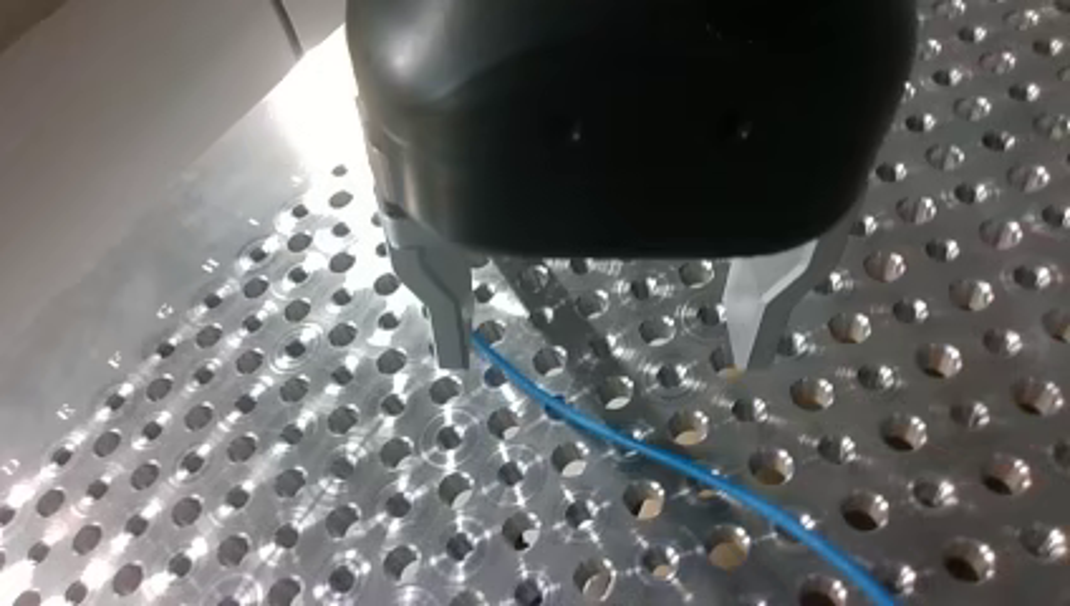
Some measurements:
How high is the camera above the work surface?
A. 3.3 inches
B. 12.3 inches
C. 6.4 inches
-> C. 6.4 inches
